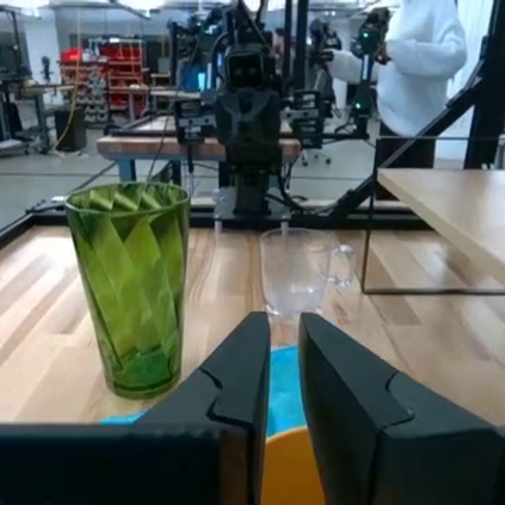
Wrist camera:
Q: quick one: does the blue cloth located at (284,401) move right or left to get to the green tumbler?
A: left
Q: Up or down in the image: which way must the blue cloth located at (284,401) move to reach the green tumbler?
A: up
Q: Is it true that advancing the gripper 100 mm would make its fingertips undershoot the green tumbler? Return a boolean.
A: true
